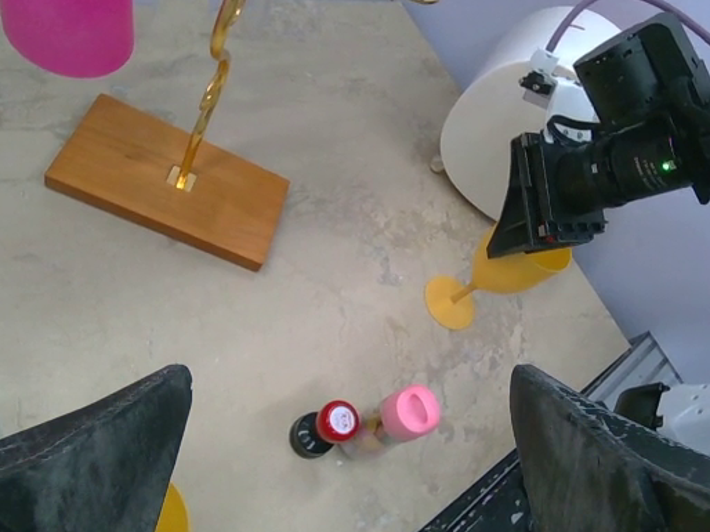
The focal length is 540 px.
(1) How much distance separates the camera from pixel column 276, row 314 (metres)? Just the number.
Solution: 0.558
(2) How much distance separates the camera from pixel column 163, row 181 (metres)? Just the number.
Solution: 0.548
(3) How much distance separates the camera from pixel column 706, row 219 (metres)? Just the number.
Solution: 0.713
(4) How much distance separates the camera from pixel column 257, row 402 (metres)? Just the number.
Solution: 0.506
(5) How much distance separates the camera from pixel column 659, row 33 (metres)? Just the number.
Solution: 0.349
